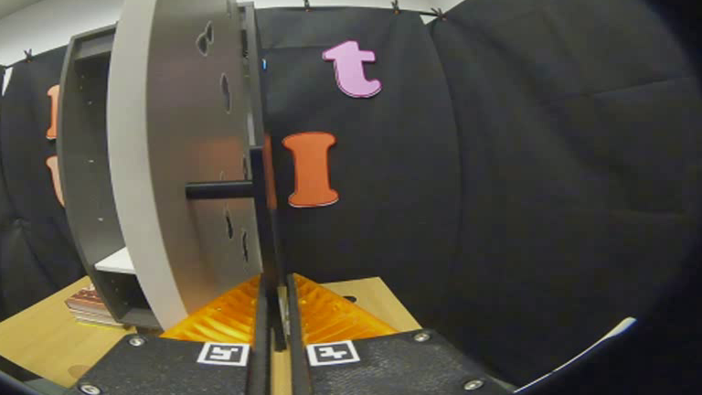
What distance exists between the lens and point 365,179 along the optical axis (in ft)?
3.16

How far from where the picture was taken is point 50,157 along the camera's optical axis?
575 mm

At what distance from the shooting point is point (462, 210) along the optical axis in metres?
1.05

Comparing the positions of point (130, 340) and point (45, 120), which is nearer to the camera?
point (130, 340)

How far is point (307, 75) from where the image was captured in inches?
33.81

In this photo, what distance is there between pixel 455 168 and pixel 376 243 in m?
0.45

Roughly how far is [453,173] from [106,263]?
1140 millimetres

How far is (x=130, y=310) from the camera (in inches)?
18.14

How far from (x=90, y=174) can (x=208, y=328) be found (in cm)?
58.8

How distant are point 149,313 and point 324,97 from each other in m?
0.91

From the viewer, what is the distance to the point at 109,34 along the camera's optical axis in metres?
0.29

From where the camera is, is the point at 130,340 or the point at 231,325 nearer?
the point at 130,340

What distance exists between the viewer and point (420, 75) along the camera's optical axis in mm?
942

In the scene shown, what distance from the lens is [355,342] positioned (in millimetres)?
82

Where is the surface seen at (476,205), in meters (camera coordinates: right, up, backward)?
(0.511, -0.043, -1.001)

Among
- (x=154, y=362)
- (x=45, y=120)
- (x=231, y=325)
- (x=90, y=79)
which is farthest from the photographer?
(x=45, y=120)

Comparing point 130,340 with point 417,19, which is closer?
point 130,340

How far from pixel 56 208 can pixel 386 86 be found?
1459mm

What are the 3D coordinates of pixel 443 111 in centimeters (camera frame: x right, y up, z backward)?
(38.2, 35.8, -97.4)

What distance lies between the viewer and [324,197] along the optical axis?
0.95 meters

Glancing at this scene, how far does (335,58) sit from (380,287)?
0.91m

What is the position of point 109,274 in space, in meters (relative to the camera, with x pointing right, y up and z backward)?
(-0.520, -0.220, -0.417)

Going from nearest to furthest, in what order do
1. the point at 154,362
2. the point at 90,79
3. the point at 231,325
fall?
the point at 154,362 < the point at 231,325 < the point at 90,79
